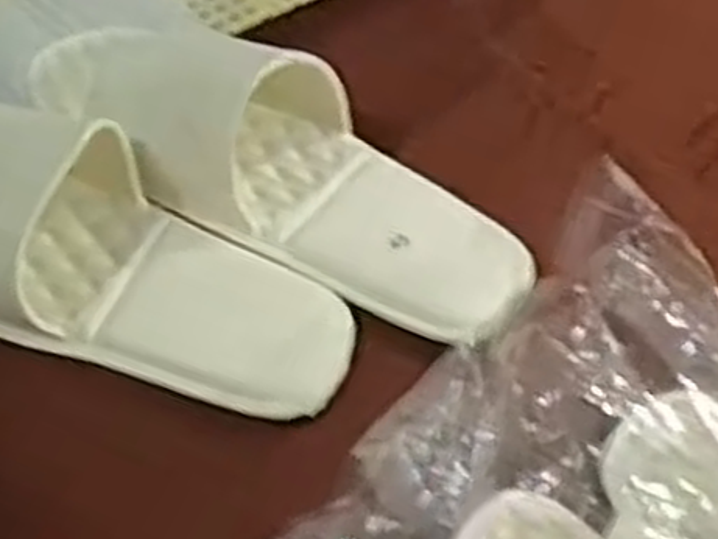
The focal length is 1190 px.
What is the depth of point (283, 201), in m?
0.524
